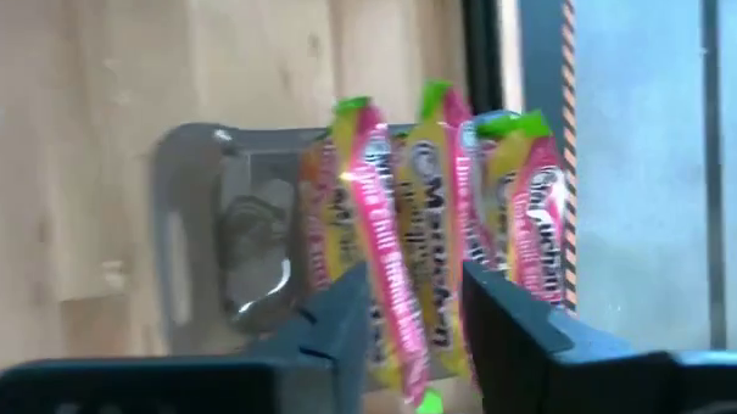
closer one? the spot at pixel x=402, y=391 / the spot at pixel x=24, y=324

The spot at pixel x=402, y=391.

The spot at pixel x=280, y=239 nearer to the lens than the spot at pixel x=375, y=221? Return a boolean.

False

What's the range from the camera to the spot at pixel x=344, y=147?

156 millimetres.

